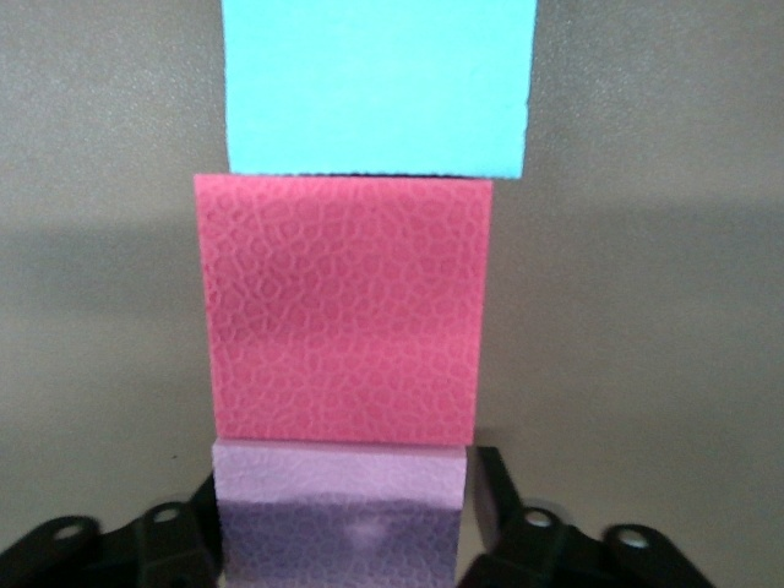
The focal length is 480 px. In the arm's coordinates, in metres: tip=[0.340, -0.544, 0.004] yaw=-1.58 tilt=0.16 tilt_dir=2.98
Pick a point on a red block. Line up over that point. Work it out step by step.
Red block: at (343, 306)
Spot straight below the gripper: (368, 458)
Error right in the image ~ 0.002 m
Error up in the image ~ 0.075 m
Image right, in the arm's axes = (cos(yaw), sin(yaw)) = (cos(-1.58), sin(-1.58)) = (-0.009, -1.000)
Image up, in the arm's axes = (-sin(yaw), cos(yaw)) = (1.000, -0.009)
Move = error right * image right + error up * image up = 0.002 * (-0.009, -1.000) + 0.075 * (1.000, -0.009) = (0.075, -0.003) m
Target = tip + move = (0.340, -0.544) + (0.075, -0.003) = (0.415, -0.547) m
Distance to move = sqrt(0.075**2 + (-0.003)**2) = 0.075 m
Lined up to begin with (within 0.02 m)? 0.075 >= 0.02, so no
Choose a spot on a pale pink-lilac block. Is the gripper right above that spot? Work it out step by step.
Pale pink-lilac block: at (341, 505)
Spot straight below the gripper: (368, 458)
Error right in the image ~ 0.000 m
Error up in the image ~ 0.028 m (measured parallel to the ground, though from here the point appears below the landing spot)
Image right, in the arm's axes = (cos(yaw), sin(yaw)) = (cos(-1.58), sin(-1.58)) = (-0.009, -1.000)
Image up, in the arm's axes = (-sin(yaw), cos(yaw)) = (1.000, -0.009)
Move = error right * image right + error up * image up = 0.000 * (-0.009, -1.000) + 0.028 * (1.000, -0.009) = (0.028, 0.000) m
Target = tip + move = (0.340, -0.544) + (0.028, 0.000) = (0.368, -0.544) m
Distance to move = sqrt(0.028**2 + 0.000**2) = 0.028 m
Lined up (within 0.02 m)? 0.028 >= 0.02, so no
